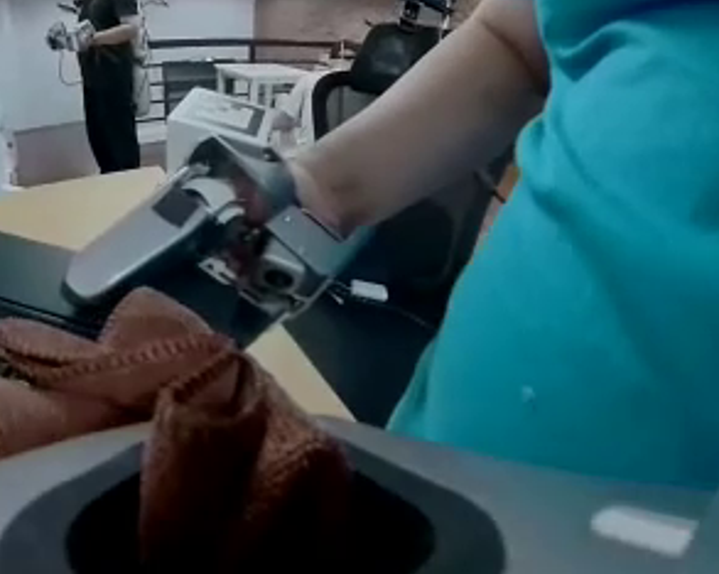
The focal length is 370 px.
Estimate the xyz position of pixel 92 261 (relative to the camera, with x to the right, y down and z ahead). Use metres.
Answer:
(-0.109, -0.009, 0.126)

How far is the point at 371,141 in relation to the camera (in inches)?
10.13

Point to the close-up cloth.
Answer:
(231,462)

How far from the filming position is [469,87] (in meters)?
0.269

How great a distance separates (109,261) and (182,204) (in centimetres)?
4.7

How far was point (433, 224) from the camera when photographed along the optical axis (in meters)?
1.057

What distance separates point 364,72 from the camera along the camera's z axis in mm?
806

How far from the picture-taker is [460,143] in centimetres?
27.8

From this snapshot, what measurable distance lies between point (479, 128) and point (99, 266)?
0.277m

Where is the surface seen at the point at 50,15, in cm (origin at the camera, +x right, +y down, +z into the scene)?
(-385.8, -370.0, 294.8)

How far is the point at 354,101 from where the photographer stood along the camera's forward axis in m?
0.872

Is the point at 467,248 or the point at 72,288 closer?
the point at 72,288

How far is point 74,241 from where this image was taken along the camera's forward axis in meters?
0.517

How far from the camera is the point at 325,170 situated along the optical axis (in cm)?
24.9

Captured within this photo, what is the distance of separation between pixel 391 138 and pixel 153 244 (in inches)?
7.33

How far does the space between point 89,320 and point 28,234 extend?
0.623 metres
